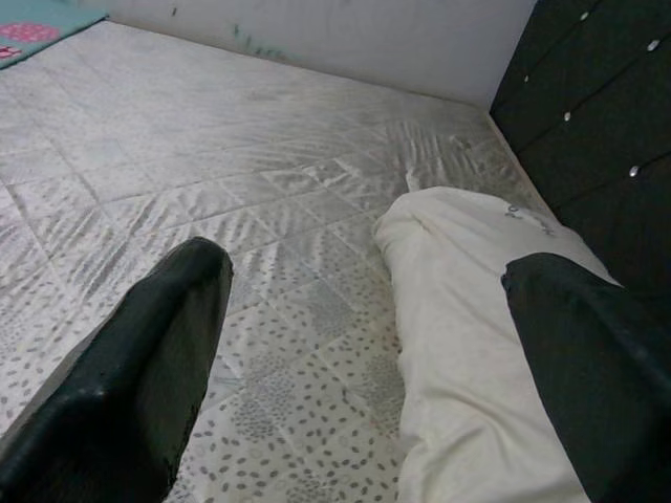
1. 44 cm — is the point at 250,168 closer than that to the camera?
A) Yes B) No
B) No
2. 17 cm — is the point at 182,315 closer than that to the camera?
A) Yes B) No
A) Yes
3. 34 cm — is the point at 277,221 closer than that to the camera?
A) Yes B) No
B) No
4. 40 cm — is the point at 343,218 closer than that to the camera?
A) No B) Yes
A) No
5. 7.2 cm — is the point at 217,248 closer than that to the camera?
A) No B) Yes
A) No
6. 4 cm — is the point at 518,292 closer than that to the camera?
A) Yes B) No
B) No
